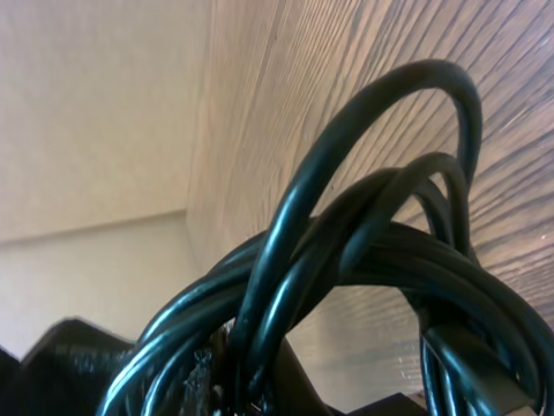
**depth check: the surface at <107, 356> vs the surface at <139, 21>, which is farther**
the surface at <139, 21>

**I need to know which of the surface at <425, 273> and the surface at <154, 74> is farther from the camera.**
the surface at <154, 74>

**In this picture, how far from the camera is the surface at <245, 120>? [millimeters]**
about 458 mm

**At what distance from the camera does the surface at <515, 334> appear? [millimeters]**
about 90 mm

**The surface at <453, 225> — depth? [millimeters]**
about 105 mm

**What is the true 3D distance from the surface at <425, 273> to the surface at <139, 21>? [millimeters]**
about 500 mm

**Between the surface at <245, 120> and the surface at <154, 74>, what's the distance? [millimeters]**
about 192 mm

